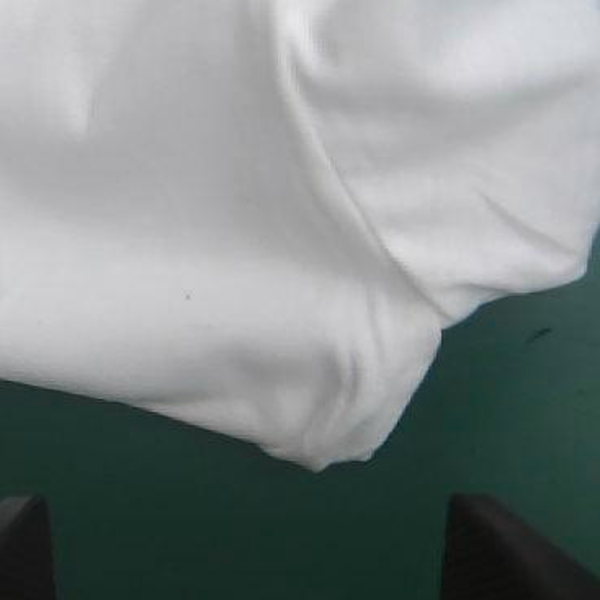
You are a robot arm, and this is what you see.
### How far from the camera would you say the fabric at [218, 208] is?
It's roughly 19.6 cm from the lens.

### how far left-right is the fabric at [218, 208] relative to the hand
Around 0.5 cm to the left.

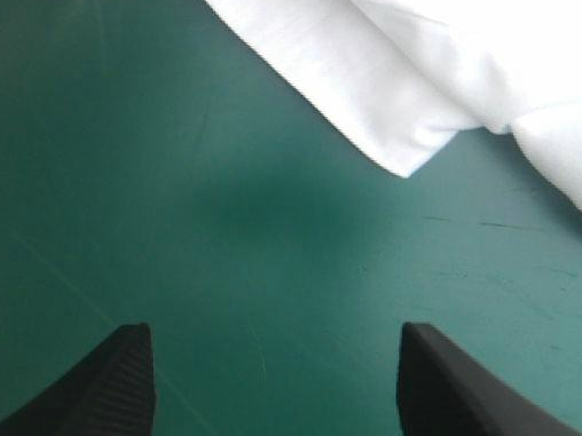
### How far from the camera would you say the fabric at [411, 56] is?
It's roughly 18.5 cm from the lens.

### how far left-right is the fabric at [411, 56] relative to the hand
Around 4.6 cm to the right.

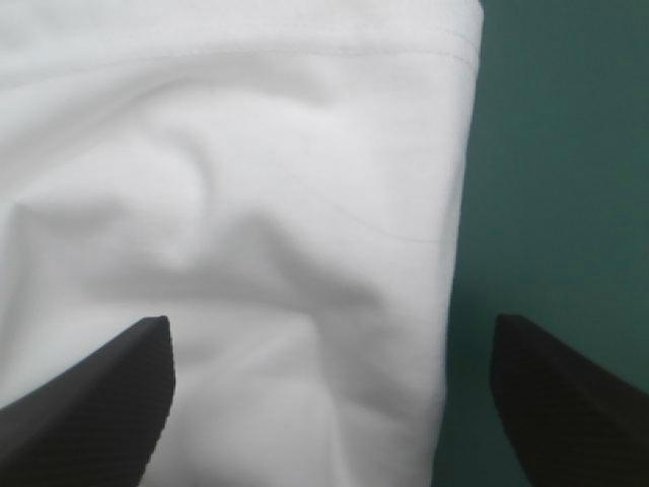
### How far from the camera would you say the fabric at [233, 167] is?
It's roughly 16.9 cm from the lens.

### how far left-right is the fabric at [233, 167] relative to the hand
Around 3.2 cm to the left.

